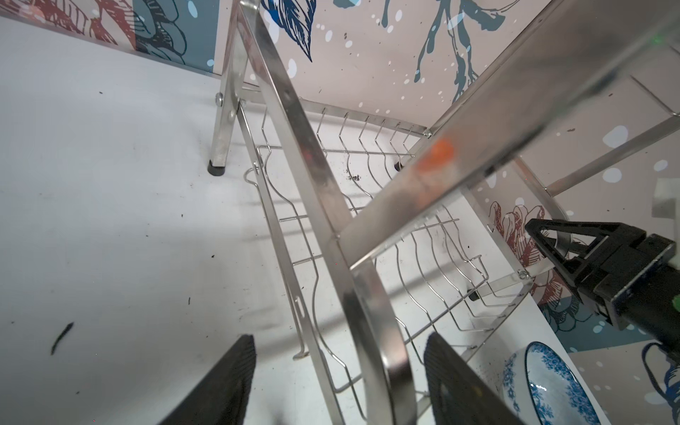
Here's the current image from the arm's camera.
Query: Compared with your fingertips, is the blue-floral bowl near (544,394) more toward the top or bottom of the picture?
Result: bottom
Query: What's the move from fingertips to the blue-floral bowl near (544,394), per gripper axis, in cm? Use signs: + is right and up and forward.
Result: 25.5, -23.7, 10.2
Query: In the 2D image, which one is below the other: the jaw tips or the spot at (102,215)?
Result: the jaw tips
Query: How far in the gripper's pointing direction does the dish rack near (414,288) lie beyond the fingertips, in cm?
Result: 16.9
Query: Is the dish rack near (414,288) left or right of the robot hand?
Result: right
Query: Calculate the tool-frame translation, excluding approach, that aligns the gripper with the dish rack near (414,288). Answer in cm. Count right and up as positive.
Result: 10.0, -13.7
